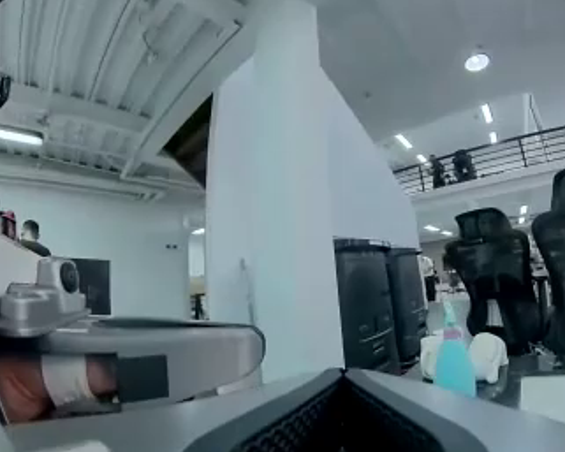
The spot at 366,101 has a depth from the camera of 601.4 cm.
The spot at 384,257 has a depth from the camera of 155.4 cm.
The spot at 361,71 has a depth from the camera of 518.3 cm.
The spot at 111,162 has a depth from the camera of 360.8 cm.
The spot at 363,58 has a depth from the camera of 488.6 cm.
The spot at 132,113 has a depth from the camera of 265.2 cm.
